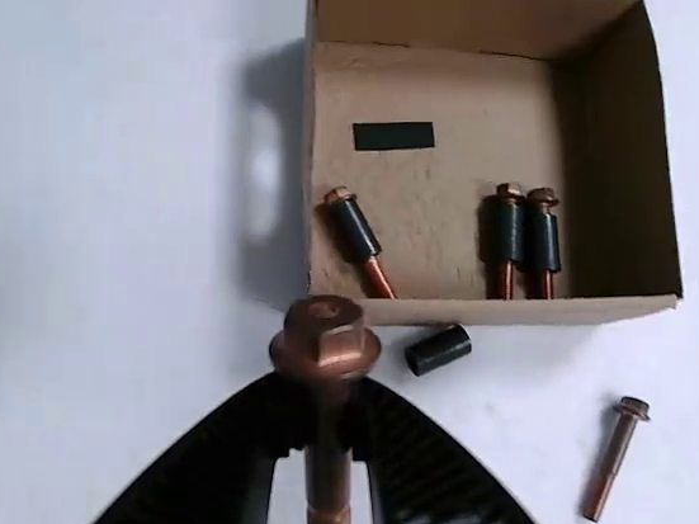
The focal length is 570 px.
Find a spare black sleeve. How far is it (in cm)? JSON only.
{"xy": [438, 349], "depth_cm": 31.3}
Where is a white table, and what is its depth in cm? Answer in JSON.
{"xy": [97, 254], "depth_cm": 31.3}
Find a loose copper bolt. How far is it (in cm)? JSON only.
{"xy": [612, 457], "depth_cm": 32.2}
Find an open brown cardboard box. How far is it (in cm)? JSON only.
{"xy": [491, 307], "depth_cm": 27.5}
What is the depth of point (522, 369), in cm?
33.4
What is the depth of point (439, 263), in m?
0.338
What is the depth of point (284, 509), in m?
0.298
